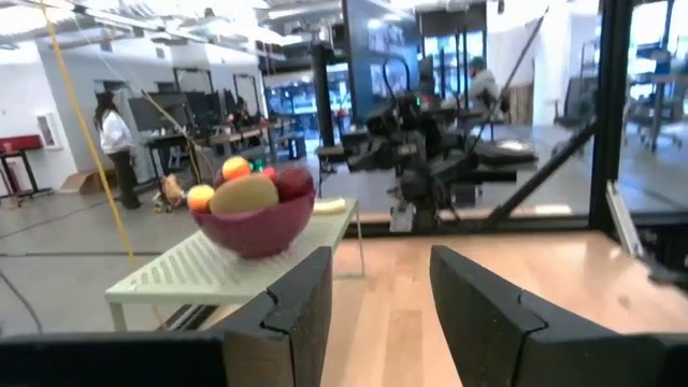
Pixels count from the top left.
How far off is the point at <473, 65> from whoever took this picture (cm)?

approx. 389.3 centimetres

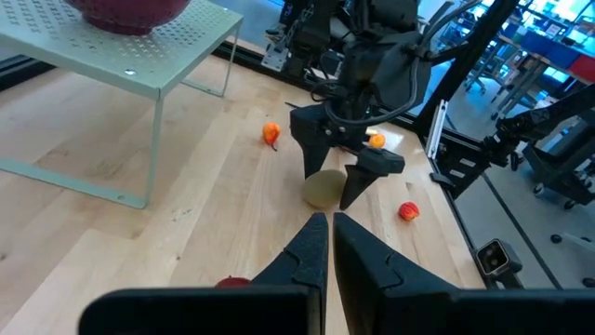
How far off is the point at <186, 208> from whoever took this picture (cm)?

approx. 36.0 centimetres

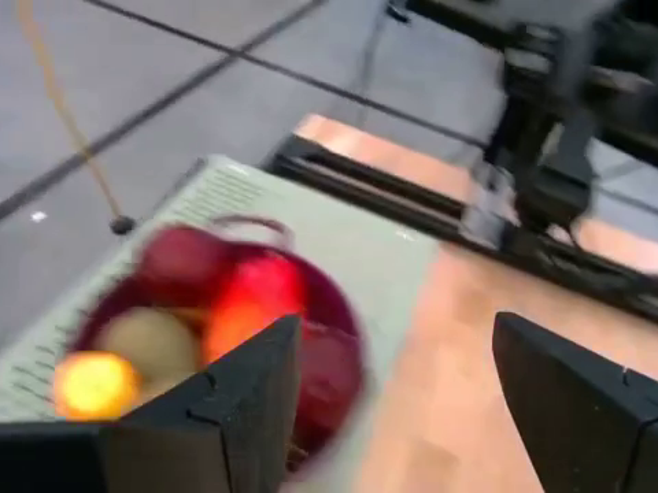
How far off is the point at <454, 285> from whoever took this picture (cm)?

approx. 55.9 centimetres

